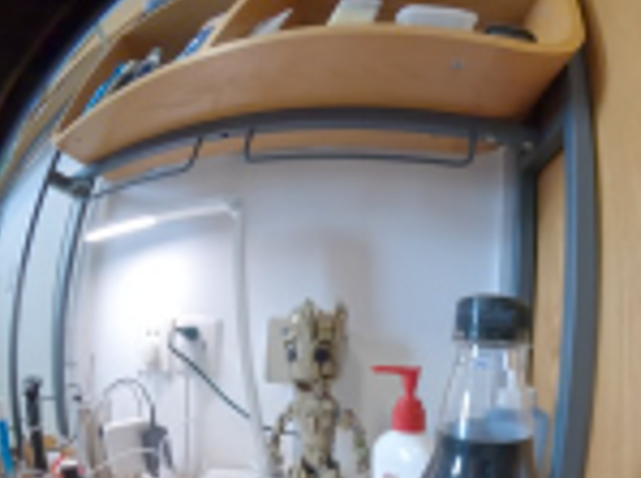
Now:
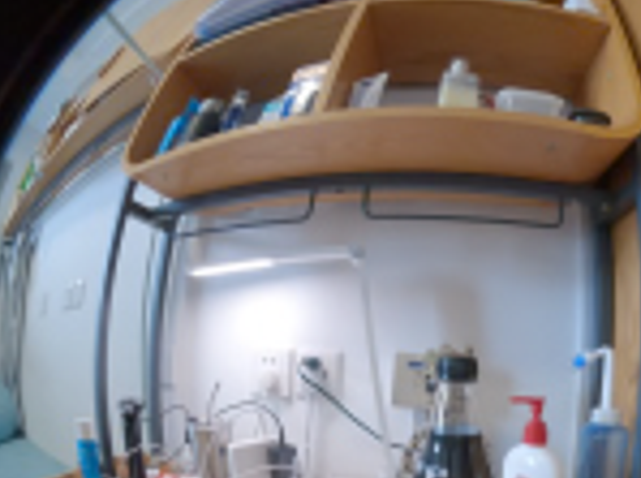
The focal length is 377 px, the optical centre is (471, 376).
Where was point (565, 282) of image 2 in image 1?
[481, 237]
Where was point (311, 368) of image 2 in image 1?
[190, 339]
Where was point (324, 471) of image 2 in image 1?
[203, 457]
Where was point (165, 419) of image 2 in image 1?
[66, 400]
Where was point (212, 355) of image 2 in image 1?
[104, 327]
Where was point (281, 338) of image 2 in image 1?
[163, 305]
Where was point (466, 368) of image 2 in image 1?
moved
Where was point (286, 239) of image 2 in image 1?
[178, 196]
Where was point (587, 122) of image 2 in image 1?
[502, 36]
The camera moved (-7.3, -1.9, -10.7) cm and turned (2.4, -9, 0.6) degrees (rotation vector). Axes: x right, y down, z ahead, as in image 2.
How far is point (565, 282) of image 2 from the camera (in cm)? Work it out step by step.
Match in image 1: (481, 237)
Lens distortion: too large to triangulate
Depth by eye ≈ 66.2 cm
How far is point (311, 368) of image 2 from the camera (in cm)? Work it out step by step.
Match in image 1: (190, 339)
Lens distortion: too large to triangulate
Depth by eye ≈ 61.4 cm
